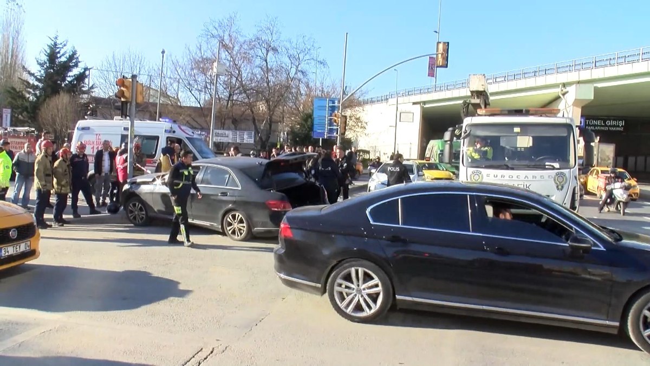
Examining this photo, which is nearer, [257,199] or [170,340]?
[170,340]

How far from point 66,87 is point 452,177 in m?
36.8

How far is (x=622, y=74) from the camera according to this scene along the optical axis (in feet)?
105

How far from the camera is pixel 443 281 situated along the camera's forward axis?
492cm

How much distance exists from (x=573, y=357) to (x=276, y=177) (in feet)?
19.6

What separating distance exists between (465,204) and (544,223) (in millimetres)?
753

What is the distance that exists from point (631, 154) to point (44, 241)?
62050 mm

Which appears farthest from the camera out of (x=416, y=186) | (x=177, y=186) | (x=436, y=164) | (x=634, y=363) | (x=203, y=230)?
(x=436, y=164)

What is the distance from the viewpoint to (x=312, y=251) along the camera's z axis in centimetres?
534

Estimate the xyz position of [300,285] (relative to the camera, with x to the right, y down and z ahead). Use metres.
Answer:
(-0.26, 1.09, 5.44)

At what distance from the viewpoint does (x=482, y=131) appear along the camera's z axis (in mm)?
10430

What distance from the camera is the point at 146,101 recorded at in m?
45.4

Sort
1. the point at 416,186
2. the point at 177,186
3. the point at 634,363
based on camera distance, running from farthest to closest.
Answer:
the point at 177,186, the point at 416,186, the point at 634,363

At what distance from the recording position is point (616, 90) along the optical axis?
118ft

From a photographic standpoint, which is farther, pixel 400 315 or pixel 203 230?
pixel 203 230

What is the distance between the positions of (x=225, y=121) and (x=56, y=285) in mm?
34471

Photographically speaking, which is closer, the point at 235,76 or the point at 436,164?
the point at 436,164

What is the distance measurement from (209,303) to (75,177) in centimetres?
679

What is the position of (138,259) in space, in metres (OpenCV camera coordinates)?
(-2.78, 1.14, 7.58)

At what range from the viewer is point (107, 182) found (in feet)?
42.3

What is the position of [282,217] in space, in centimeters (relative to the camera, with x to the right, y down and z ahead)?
(-74, 59, 880)

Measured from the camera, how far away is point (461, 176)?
408 inches

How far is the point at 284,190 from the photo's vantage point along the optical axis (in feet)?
30.3
